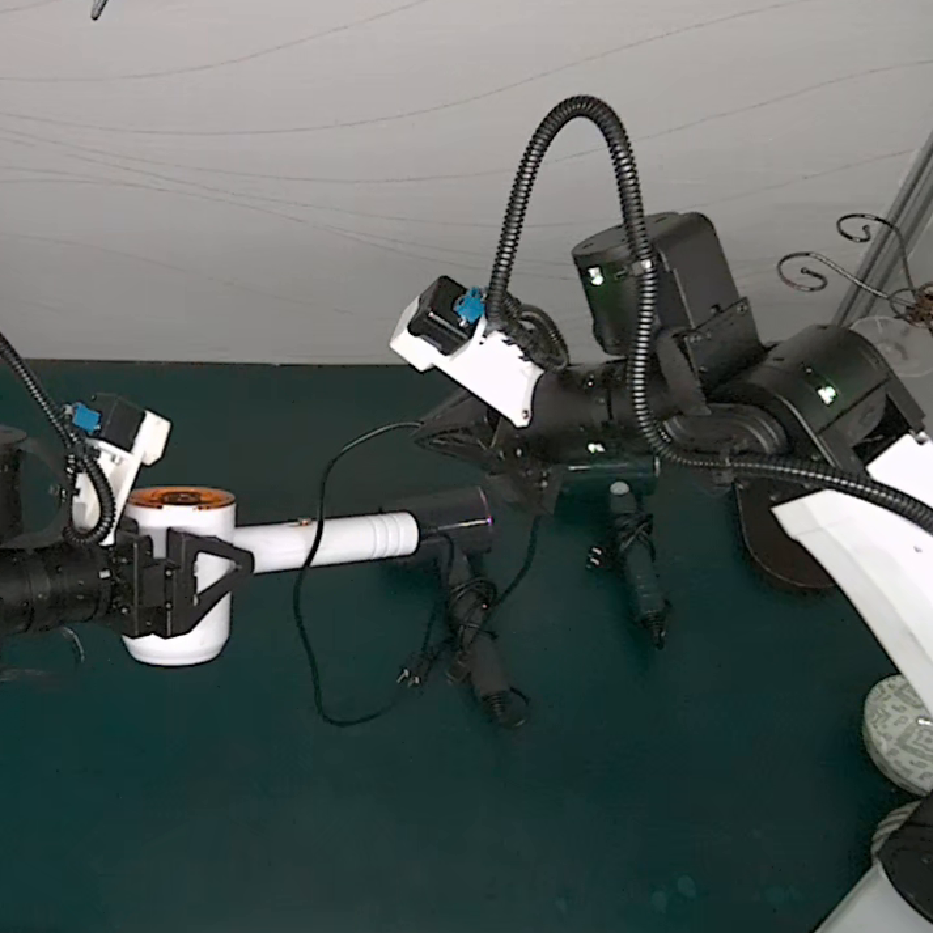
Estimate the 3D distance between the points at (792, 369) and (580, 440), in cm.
12.5
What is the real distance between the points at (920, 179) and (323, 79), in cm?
65.6
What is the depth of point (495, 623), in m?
0.989
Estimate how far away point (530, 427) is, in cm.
55.6
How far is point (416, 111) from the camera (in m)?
1.009
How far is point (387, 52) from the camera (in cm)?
94.1
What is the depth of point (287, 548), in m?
0.694
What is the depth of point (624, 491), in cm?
106.6
